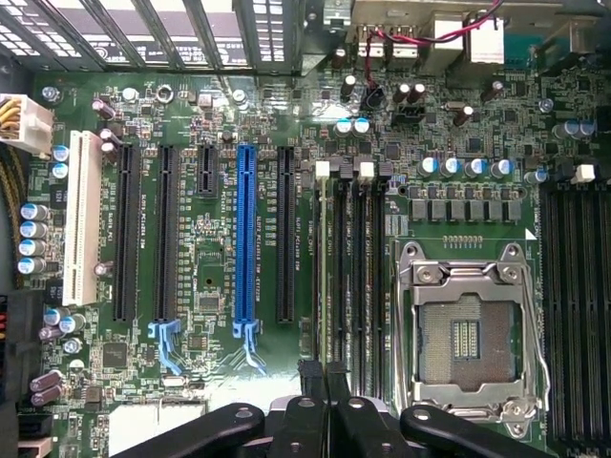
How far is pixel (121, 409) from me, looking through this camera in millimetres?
184 mm.
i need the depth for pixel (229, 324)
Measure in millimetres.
195 mm.
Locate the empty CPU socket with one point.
(468, 335)
